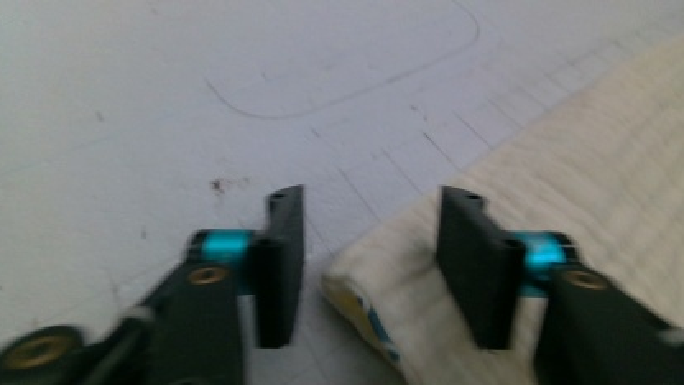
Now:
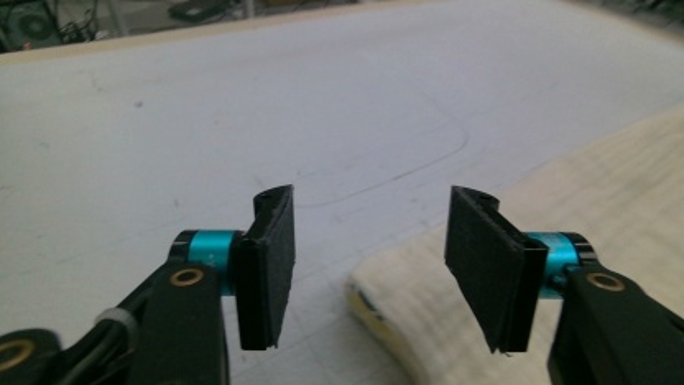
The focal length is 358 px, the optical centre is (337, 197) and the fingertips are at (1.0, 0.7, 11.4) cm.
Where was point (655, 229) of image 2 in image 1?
out of view
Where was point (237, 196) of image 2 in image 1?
[184, 106]
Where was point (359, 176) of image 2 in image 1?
[342, 79]
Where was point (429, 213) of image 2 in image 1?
[433, 123]
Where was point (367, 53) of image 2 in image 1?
out of view
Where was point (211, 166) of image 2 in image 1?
[149, 69]
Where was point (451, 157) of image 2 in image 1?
[460, 53]
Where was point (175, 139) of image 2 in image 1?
[99, 33]
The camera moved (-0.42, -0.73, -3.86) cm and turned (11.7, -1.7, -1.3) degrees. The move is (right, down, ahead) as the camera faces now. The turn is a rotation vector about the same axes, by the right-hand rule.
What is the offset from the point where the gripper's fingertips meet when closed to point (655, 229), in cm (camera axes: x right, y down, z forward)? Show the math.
Match in image 1: out of view, so can't triangulate
Depth by eye ≈ 19.1 cm
Right of the camera = (x − centre x) × depth / focal length = (655 − 337) × 19.1 / 358 = 17.0 cm
Down from the camera = (y − centre y) × depth / focal length = (229 − 197) × 19.1 / 358 = 1.7 cm
Offset = (right, down, depth) − fingertips = (17.0, 1.7, 19.1) − (1.0, 0.7, 11.4) = (16.0, 1.0, 7.7) cm
Is that point where the fingertips would close? no
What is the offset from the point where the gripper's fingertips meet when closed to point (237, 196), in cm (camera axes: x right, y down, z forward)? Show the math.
Match in image 1: (184, 106)
Lens distortion: small
Without the rotation = (184, 106) rotated by (-11.7, 1.7, 1.3) degrees = (202, 178)
Disparity in x = 202 − 237 = -35 px
Pixels from centre = 202 − 337 = -135 px
Depth = (focal length × move right − pixels from centre × move ahead) / disparity = (358 × (-0.42) − (-135) × (-3.86)) / (-35) = (-150.36 − 521.1) / (-35) = -671.46 / (-35) = 19.2 cm
Right of the camera = (x − centre x) × depth / focal length = (237 − 337) × 19.2 / 358 = -5.4 cm
Down from the camera = (y − centre y) × depth / focal length = (196 − 197) × 19.2 / 358 = -0.1 cm
Offset = (right, down, depth) − fingertips = (-5.4, -0.1, 19.2) − (1.0, 0.7, 11.4) = (-6.4, -0.8, 7.8) cm
Is that point where the fingertips would close? no
